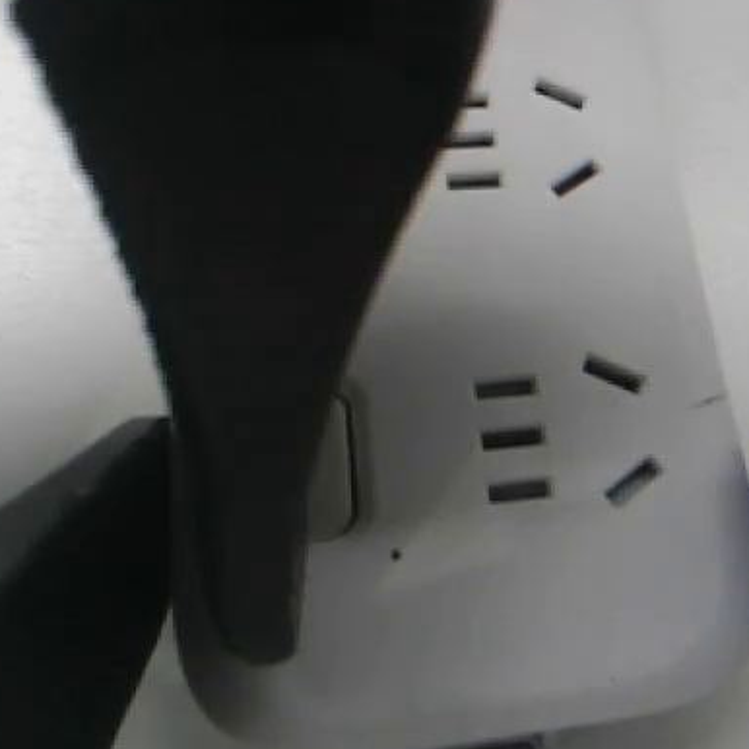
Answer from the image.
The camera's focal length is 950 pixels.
> Which way must you shift to be aligned with the strip seen at (625, 586): left or right?
A. left
B. right
B
> Say whether the endmost switch seen at (338, 466) is left of the gripper.
A. No
B. Yes
B
